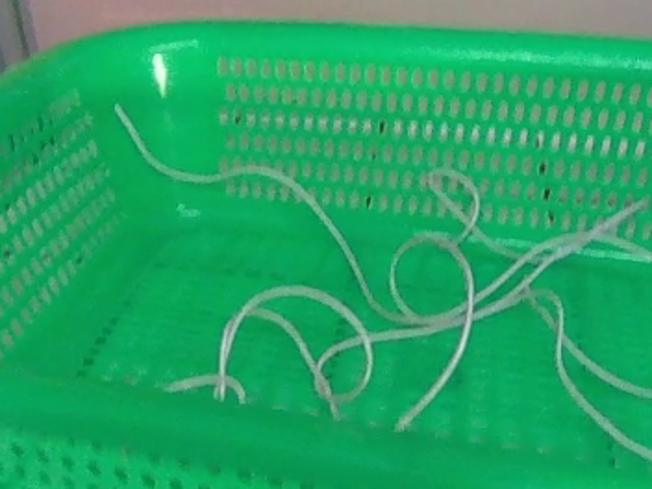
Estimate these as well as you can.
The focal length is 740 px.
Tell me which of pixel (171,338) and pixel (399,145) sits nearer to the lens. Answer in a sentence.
Between pixel (171,338) and pixel (399,145), the one that comes first in depth is pixel (171,338).
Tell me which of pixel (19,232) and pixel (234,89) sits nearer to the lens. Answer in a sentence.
Between pixel (19,232) and pixel (234,89), the one that comes first in depth is pixel (19,232).
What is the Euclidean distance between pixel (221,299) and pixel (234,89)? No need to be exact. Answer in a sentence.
As the crow flies, pixel (221,299) to pixel (234,89) is 4 inches.
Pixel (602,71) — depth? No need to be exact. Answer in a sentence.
The z-distance from the camera to pixel (602,71) is 13 inches.
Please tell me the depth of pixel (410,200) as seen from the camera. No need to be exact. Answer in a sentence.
The camera sees pixel (410,200) at a depth of 14 inches.
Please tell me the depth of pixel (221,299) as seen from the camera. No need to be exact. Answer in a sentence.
Judging by eye, pixel (221,299) is 13 inches from the camera.
